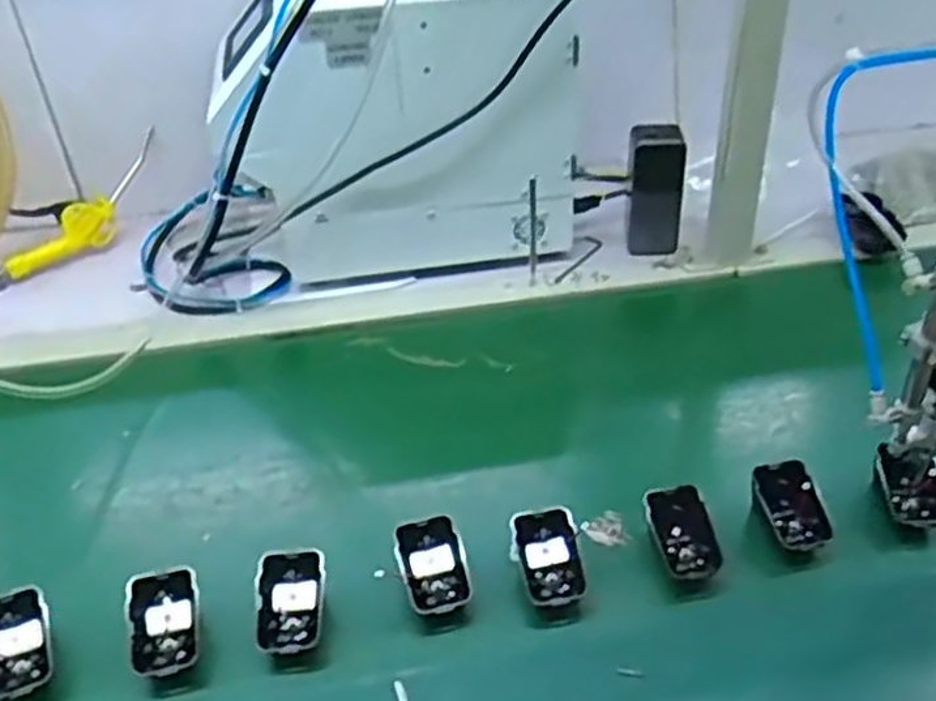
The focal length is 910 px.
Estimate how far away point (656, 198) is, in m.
0.96
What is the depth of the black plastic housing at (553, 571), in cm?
64.8
